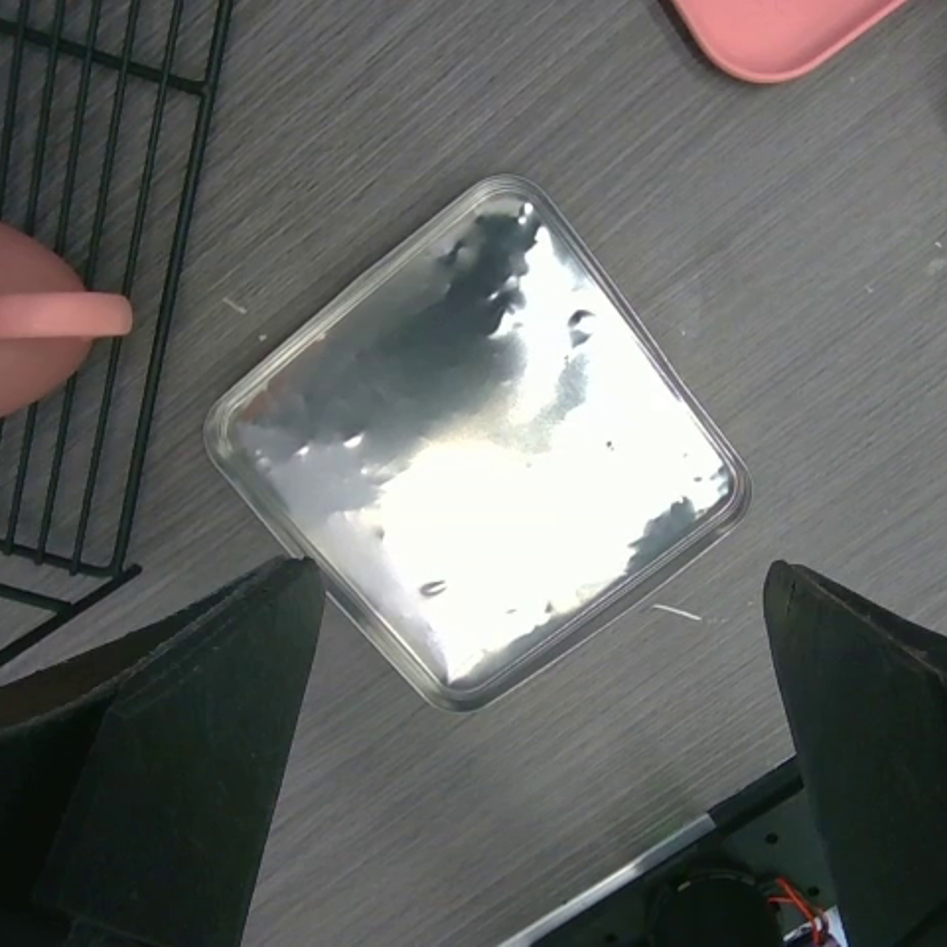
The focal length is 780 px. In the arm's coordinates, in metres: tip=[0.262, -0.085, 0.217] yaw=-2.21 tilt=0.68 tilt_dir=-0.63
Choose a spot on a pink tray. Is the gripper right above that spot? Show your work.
Pink tray: pixel (764, 40)
Spot straight below the gripper: (546, 430)
Gap right in the picture ≈ 0.088 m
Gap up in the picture ≈ 0.160 m
Picture right, in the arm's axes = (cos(yaw), sin(yaw)) = (cos(-2.21), sin(-2.21)) = (-0.597, -0.803)
Picture up, in the arm's axes = (-sin(yaw), cos(yaw)) = (0.803, -0.597)
Move = gap right × picture right + gap up × picture up = 0.088 × (-0.597, -0.803) + 0.160 × (0.803, -0.597) = (0.076, -0.166) m
Goal = tip + move = (0.262, -0.085) + (0.076, -0.166) = (0.338, -0.251) m
Distance to move = √(0.076² + (-0.166)²) = 0.183 m
Lined up (within 0.02 m)? 0.183 ≥ 0.02, so no
